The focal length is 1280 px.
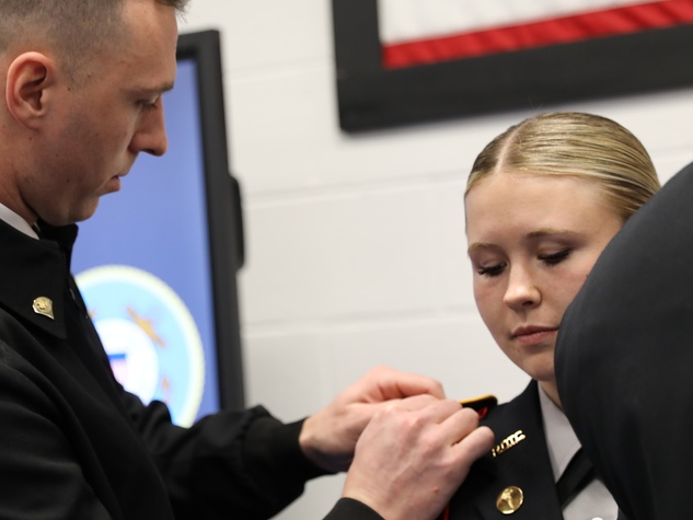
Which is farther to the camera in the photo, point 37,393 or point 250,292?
point 250,292

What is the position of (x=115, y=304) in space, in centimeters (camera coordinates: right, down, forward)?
(-42, 8, 232)

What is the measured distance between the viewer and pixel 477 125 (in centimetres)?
232

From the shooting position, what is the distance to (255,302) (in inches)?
97.5

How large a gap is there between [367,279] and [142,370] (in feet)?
1.48

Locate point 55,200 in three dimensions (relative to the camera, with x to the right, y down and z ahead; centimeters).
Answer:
(-35, -7, 153)

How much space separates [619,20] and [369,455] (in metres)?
1.07

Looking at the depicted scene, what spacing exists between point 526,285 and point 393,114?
89 centimetres

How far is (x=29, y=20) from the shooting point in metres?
1.50

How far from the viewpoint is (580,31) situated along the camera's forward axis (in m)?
2.29

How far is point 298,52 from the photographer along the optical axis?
2.46m

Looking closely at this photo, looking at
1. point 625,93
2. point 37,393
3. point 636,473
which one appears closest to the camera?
point 636,473

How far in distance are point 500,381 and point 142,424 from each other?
0.69 meters

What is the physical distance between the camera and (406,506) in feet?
4.92

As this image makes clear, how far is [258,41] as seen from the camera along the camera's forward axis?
98.5 inches

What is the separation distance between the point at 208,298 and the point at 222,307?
0.07m

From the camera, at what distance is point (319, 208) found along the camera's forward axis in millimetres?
2434

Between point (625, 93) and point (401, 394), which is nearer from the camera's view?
point (401, 394)

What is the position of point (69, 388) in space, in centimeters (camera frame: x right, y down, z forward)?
(-31, 14, 141)

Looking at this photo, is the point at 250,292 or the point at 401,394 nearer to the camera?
the point at 401,394

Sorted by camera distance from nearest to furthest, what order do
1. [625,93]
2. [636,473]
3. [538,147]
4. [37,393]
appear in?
1. [636,473]
2. [37,393]
3. [538,147]
4. [625,93]

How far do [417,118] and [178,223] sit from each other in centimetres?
47

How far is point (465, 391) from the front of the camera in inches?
91.3
